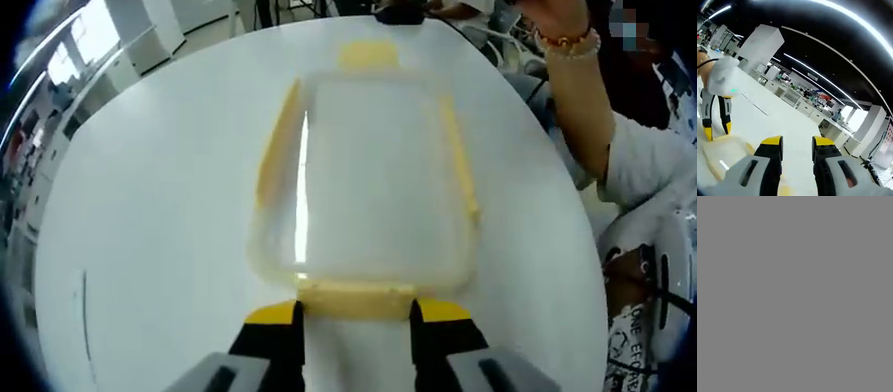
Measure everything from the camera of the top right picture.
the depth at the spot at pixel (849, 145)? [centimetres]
289.2
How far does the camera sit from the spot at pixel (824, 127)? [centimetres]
323.1
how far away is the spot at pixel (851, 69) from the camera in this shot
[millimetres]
2495
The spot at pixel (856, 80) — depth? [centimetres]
281.0
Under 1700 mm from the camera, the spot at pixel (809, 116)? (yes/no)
No
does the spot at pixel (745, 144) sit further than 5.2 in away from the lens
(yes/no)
Yes
